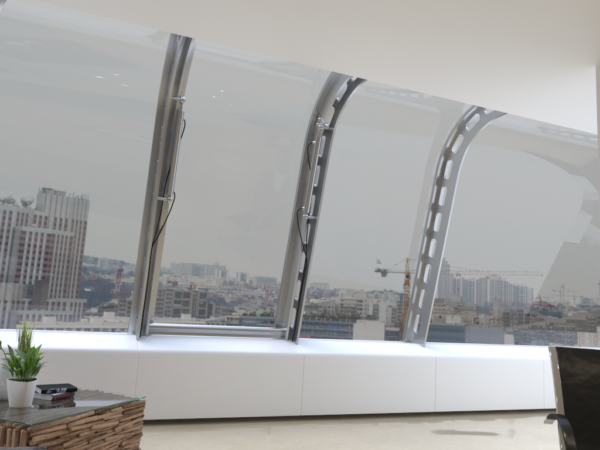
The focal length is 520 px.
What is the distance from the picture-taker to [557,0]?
2956mm

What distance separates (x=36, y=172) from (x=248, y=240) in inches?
78.1

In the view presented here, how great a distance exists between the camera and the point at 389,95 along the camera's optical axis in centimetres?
511

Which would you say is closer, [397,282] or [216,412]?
[216,412]

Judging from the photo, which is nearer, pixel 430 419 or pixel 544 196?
pixel 430 419

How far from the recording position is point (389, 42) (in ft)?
11.6

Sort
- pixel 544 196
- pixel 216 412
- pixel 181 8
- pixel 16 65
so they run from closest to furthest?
pixel 181 8, pixel 16 65, pixel 216 412, pixel 544 196

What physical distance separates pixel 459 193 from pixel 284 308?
95.1 inches

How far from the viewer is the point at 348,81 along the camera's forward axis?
4740 mm

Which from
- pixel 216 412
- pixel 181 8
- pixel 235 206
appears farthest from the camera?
pixel 235 206

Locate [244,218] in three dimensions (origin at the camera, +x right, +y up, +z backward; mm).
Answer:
(-548, 67, -5146)

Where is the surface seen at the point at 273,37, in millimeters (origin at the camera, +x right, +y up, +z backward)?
(-182, 1284, -3554)

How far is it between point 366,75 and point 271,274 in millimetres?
2261

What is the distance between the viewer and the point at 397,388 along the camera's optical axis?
212 inches

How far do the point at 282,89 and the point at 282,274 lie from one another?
186cm

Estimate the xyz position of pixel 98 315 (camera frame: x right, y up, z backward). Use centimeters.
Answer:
(-187, -84, -482)

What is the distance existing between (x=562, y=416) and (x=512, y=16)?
228 cm

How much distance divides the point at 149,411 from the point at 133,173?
2091mm

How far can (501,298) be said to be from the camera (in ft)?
21.2

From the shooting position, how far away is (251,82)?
187 inches

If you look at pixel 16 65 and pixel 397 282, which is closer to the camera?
pixel 16 65

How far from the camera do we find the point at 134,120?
183 inches

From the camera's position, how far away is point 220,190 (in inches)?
197
